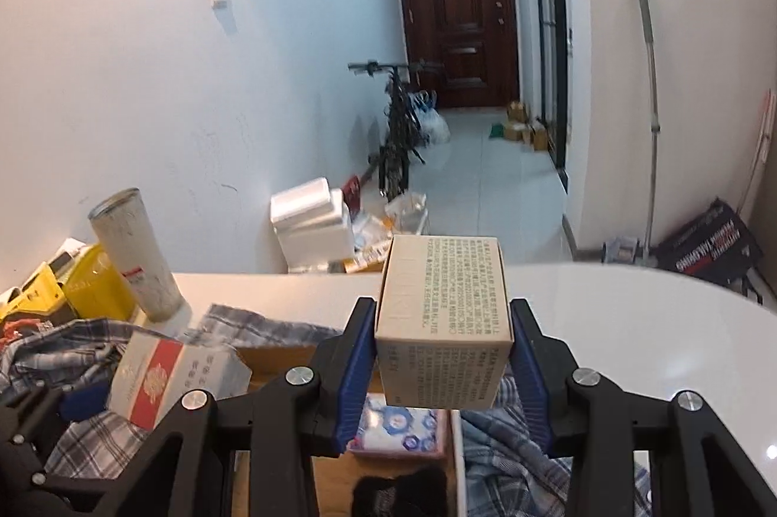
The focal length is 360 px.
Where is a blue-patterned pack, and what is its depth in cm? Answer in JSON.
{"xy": [401, 428], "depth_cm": 22.1}
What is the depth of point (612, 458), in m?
0.050
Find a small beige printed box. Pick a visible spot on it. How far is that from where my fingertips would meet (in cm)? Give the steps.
Where the fingertips would meet: at (440, 314), depth ≈ 12.9 cm
Small beige printed box: at (442, 322), depth ≈ 10.5 cm
Forward = object depth - fingertip depth = 10.5 - 12.9 = -2.4 cm
Right of the fingertips ≈ 0.1 cm
Down from the fingertips ≈ -0.4 cm
Straight-line distance = √(forward² + right² + down²) = √((-2.4)² + 0.1² + (-0.4)²) = 2.4 cm
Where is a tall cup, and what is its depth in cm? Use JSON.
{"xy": [138, 254], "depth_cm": 32.7}
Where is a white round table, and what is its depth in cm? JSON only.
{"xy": [705, 352], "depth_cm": 26.9}
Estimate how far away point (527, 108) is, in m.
3.293
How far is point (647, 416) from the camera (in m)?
0.063
